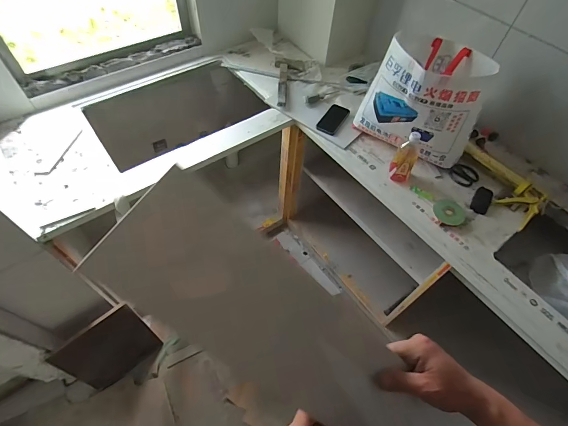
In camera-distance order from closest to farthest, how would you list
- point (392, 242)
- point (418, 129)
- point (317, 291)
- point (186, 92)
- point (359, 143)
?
point (418, 129) < point (359, 143) < point (392, 242) < point (186, 92) < point (317, 291)

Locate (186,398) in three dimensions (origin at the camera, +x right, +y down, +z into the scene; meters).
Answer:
(-0.443, 0.841, 1.445)

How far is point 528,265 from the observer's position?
109.4 centimetres

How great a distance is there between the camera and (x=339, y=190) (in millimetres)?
1518

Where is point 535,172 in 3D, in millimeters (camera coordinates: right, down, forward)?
(918, -150, 1169)

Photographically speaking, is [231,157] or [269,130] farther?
[231,157]

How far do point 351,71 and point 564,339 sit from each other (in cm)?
118.8

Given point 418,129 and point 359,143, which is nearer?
point 418,129

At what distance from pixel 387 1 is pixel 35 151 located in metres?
1.471

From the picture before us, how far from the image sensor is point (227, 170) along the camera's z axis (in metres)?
1.998

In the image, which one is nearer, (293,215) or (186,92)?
(186,92)

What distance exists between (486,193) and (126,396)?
1705 millimetres

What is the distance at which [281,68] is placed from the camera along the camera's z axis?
1.420m

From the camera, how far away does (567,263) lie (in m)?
1.054

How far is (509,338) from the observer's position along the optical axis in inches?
42.60

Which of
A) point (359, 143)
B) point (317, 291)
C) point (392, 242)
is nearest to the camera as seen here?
point (359, 143)

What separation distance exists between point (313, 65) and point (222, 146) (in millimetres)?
632

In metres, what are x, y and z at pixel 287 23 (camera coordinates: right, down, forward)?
(0.018, -0.934, 1.574)

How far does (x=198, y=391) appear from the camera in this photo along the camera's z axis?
1.449 m

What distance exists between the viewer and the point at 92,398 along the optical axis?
1.446m

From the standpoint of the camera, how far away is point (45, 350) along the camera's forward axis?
1176 mm

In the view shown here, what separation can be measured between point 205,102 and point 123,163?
0.529 m

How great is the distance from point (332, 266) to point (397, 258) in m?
0.491
